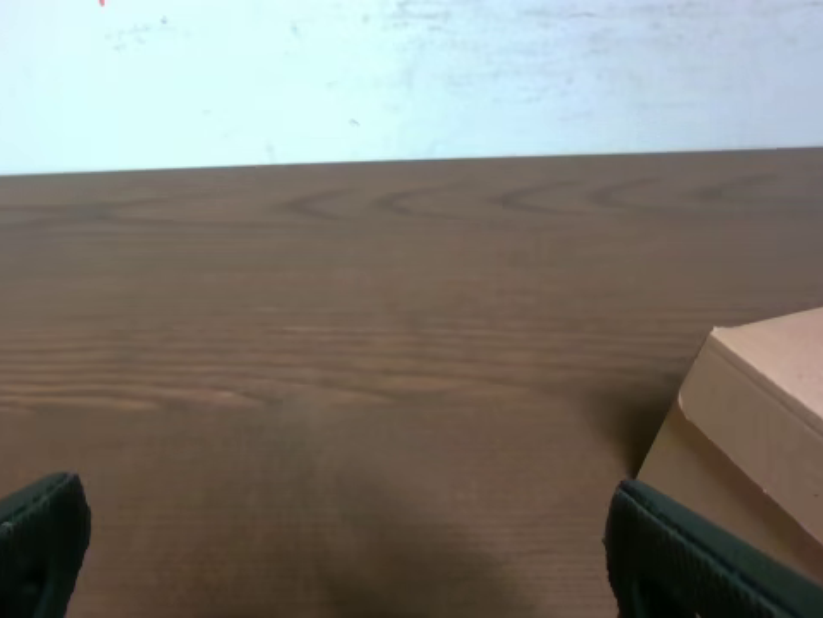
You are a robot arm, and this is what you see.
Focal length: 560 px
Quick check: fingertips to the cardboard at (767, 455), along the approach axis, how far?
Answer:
3.3 inches
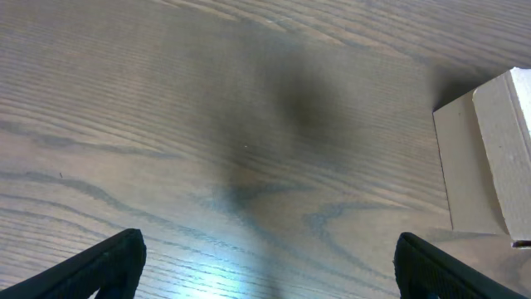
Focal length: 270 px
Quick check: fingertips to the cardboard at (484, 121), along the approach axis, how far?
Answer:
6.1 inches
